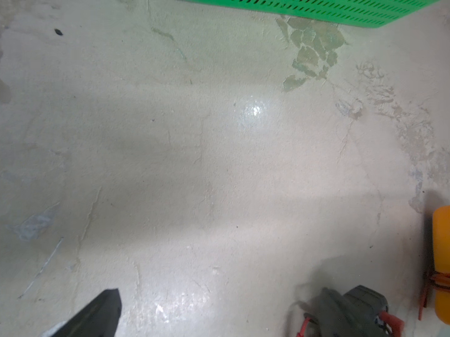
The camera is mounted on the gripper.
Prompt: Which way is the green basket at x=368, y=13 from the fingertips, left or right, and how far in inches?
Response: Estimate: 6.3 in right.

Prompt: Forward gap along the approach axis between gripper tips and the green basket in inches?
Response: 8.7 in along the approach axis.

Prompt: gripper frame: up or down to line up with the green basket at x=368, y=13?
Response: Move the gripper up.

